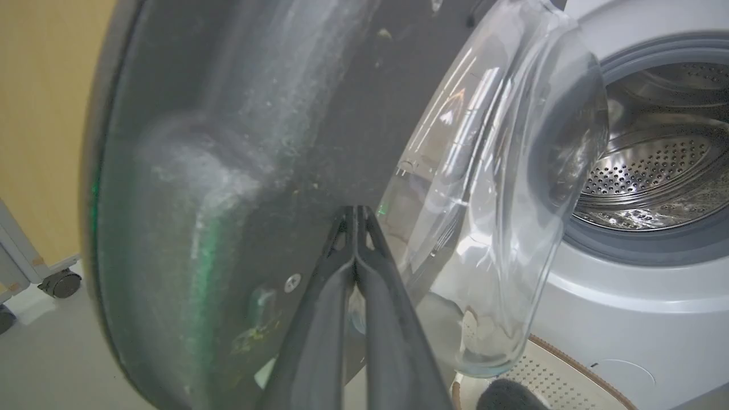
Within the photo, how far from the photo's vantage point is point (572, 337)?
53.1 cm

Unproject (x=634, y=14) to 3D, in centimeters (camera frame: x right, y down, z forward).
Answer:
(33.5, -22.4, 31.5)

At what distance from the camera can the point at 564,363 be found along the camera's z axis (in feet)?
1.569

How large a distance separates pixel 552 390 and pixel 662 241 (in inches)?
12.76

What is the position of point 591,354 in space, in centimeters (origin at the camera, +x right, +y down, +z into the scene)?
(45.6, 31.2, 52.5)

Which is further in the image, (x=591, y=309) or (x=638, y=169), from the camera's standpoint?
(x=591, y=309)

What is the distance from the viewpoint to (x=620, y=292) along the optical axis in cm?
45.8

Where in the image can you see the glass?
[501,200]

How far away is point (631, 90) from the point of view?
0.354 m

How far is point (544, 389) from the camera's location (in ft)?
1.656

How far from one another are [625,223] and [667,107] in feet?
0.609

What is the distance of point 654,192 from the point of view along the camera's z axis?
399mm

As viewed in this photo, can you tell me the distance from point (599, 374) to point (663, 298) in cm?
22.5

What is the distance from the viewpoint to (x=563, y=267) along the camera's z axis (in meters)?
0.495

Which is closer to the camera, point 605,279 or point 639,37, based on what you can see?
point 639,37

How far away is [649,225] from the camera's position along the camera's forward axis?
41.6 cm

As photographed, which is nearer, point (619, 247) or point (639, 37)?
point (639, 37)

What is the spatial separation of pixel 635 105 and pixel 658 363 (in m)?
0.465
